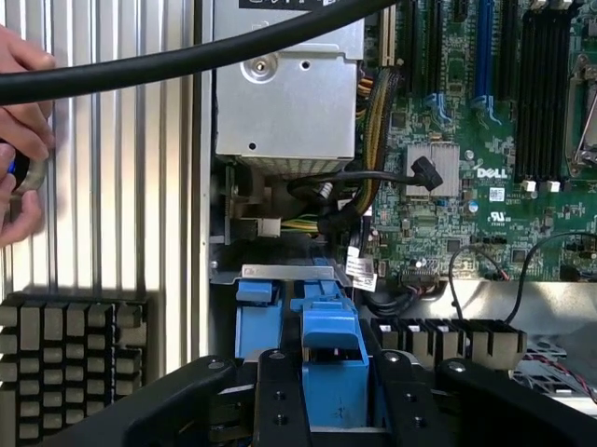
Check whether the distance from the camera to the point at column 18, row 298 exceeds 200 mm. yes
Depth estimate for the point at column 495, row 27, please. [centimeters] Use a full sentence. In this image, the depth of the point at column 495, row 27 is roughly 30.5 cm.
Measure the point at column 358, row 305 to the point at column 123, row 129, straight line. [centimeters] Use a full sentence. From the point at column 358, row 305 to the point at column 123, row 129 it is 26.2 cm.
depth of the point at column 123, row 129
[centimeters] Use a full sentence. The z-distance from the camera to the point at column 123, row 129 is 33.0 cm.
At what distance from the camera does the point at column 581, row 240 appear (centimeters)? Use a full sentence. The point at column 581, row 240 lies at roughly 31.8 cm from the camera.
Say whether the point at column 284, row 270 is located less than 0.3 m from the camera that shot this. yes
